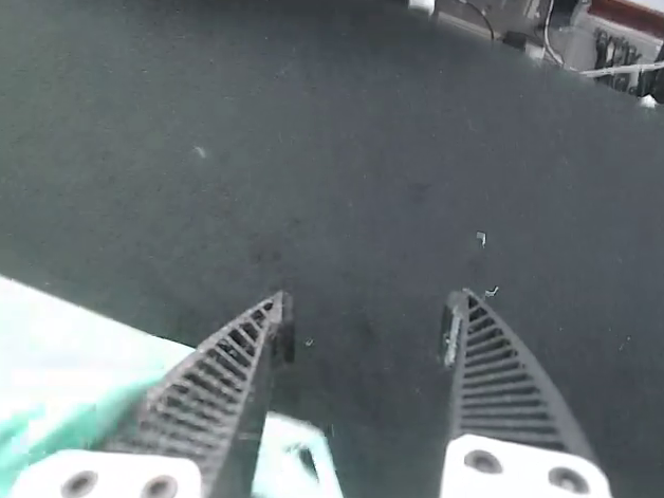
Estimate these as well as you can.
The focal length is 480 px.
- Which one is farther, camera-wise: point [360, 257] or point [502, 336]?
- point [360, 257]
- If you stretched a string from point [256, 62] straight to point [466, 279], how long would it be? Measure in millimetres.
- 212 millimetres
- What depth does the camera see point [326, 268] at? Measure in millimetres.
- 275 millimetres
- Kindly provide the distance between point [326, 268] and point [185, 449]. Measure in millimetres.
- 193 millimetres
